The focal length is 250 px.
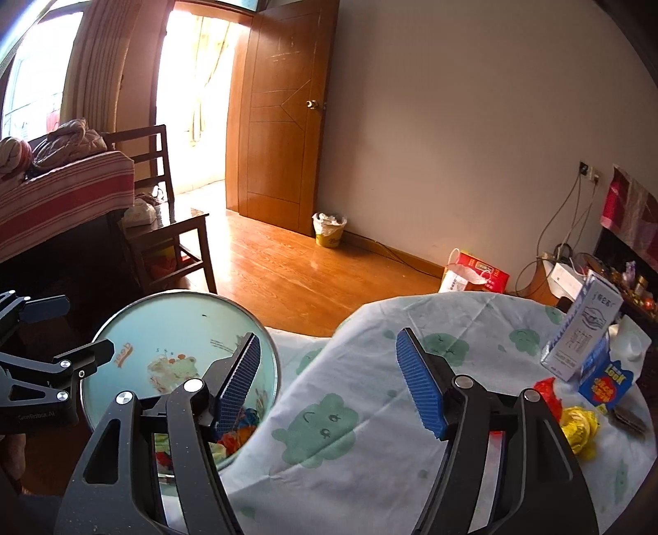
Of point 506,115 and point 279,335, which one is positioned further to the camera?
point 506,115

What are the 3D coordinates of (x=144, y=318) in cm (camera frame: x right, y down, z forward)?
(-22.6, 6.1, 25.5)

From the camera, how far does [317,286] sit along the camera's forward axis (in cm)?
138.4

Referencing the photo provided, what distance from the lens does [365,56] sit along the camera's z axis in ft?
3.928

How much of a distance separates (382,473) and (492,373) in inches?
6.23

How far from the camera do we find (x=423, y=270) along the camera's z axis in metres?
1.608

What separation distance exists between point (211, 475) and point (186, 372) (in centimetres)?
38.3

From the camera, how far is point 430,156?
1.316m

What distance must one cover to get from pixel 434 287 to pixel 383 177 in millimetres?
768

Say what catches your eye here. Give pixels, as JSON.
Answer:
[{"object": "cartons", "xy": [584, 333]}]

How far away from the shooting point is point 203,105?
102.92 inches

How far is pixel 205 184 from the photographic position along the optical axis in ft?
10.260

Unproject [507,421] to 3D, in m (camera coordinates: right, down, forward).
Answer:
(0.059, 0.049, 0.056)

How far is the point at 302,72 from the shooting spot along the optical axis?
4.386 ft

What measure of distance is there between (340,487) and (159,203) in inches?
54.93

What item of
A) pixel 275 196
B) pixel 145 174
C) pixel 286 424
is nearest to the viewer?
pixel 286 424

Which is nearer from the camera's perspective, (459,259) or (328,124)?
(459,259)

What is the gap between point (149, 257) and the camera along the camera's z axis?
43.81 inches
